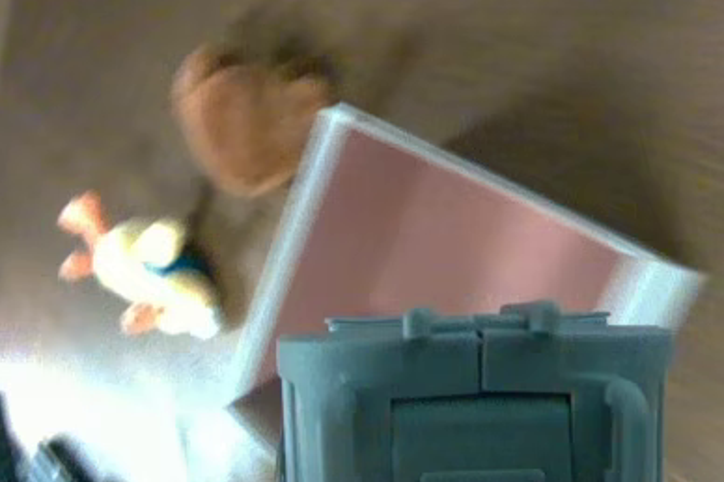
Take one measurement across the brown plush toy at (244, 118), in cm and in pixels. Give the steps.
Physical size ≈ 9.2 cm
Opposite edges: (225, 190), (260, 62)
Size in pixels = √((260 - 225)² + (190 - 62)²) = 133 px
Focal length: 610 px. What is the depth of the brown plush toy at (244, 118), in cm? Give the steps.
Depth = focal length · physical size / size in pixels = 610 · 9.2 / 133 = 42.2 cm
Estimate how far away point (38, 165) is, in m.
0.733
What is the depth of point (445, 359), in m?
0.060
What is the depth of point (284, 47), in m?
0.486
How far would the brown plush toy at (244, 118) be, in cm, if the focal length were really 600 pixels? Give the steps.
Depth = focal length · physical size / size in pixels = 600 · 9.2 / 133 = 41.5 cm
